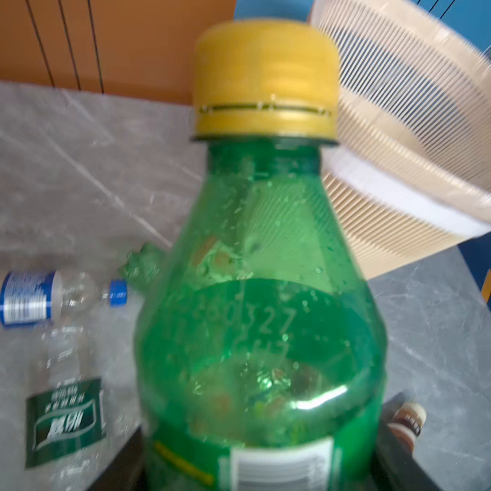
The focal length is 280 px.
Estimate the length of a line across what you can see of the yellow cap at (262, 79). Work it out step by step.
Physical size ≈ 3.5 cm
Edge pixels: (193, 77), (339, 83)
Size in the image = √((339 - 193)² + (83 - 77)²) = 146 px
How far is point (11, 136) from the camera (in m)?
0.400
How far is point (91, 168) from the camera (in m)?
0.422
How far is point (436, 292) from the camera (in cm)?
56.8
